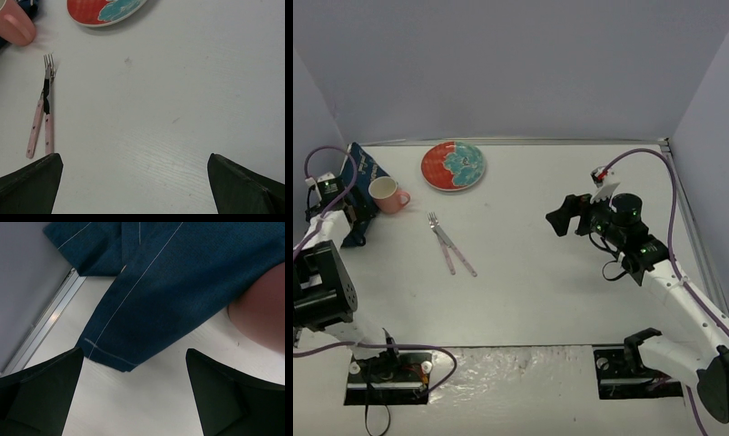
- Given the gripper's current pointing direction, how far ahead of the fingertips is the cutlery at (x=48, y=125), in centimetres?
- 21.2 cm.
- gripper has to go right for the cutlery at (x=48, y=125)? Yes or no?
- No.
